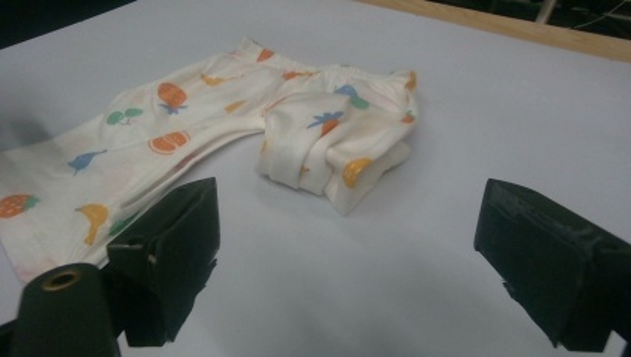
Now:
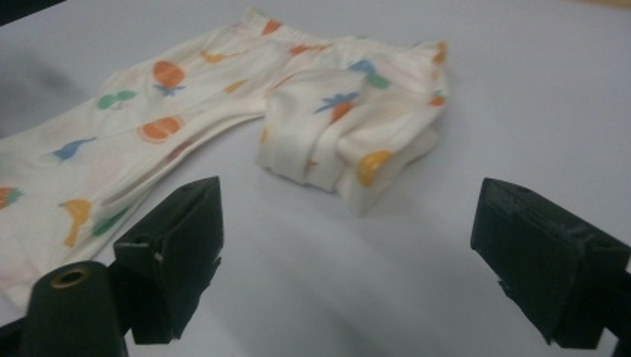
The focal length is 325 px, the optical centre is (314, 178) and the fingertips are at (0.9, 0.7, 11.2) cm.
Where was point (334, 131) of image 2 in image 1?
[323, 143]
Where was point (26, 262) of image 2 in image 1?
[47, 259]
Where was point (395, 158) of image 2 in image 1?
[374, 165]
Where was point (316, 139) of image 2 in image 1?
[308, 149]
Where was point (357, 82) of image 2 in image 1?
[342, 103]
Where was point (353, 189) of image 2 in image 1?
[340, 191]
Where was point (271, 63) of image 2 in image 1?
[266, 86]
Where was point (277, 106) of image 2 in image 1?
[275, 122]
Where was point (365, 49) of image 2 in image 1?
[348, 76]
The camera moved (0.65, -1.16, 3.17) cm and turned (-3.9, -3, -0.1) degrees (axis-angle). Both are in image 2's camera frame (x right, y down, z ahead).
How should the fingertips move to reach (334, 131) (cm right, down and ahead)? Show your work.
Match in image 1: (323, 143)
Lens distortion: small
Without the rotation = (323, 143) rotated by (3.9, 3, 0.1) degrees = (340, 120)
Disparity in y = 120 - 131 = -11 px
Pixels from centre = 120 - 178 = -58 px
Depth = (focal length × move down - pixels from centre × move ahead) / disparity = (325 × (-1.16) - (-58) × 3.17) / (-11) = (-377 - (-183.86)) / (-11) = -193.14 / (-11) = 17.6 cm
Right of the camera = (x - centre x) × depth / focal length = (334 - 314) × 17.6 / 325 = 1.1 cm
Down from the camera = (y - centre y) × depth / focal length = (131 - 178) × 17.6 / 325 = -2.5 cm
Offset = (right, down, depth) - fingertips = (1.1, -2.5, 17.6) - (0.9, 0.7, 11.2) = (0.2, -3.2, 6.4) cm
Between the fingers? no
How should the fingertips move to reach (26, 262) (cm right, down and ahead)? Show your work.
Match in image 1: (47, 259)
Lens distortion: small
Without the rotation = (47, 259) rotated by (3.9, 3, 0.1) degrees = (78, 233)
Disparity in x = 78 - 26 = 52 px
Pixels from centre = 78 - 314 = -236 px
Depth = (focal length × move right - pixels from centre × move ahead) / disparity = (325 × 0.65 - (-236) × 3.17) / 52 = (211.25 - (-748.12)) / 52 = 959.37 / 52 = 18.4 cm
Right of the camera ≈ -16.5 cm
Down from the camera ≈ 4.8 cm
Offset = (right, down, depth) - fingertips = (-16.5, 4.8, 18.4) - (0.9, 0.7, 11.2) = (-17.4, 4.1, 7.2) cm
Between the fingers? no
